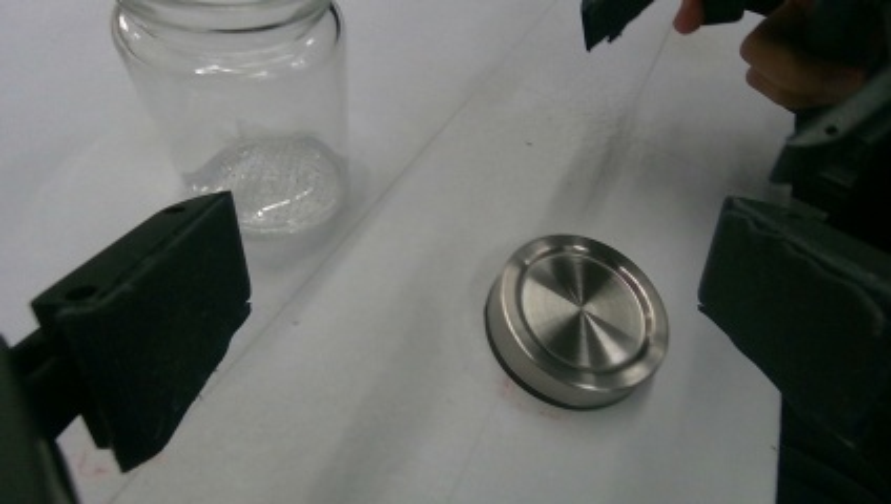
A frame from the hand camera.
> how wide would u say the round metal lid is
About 6.8 cm.
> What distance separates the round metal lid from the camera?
About 17.9 cm from the camera.
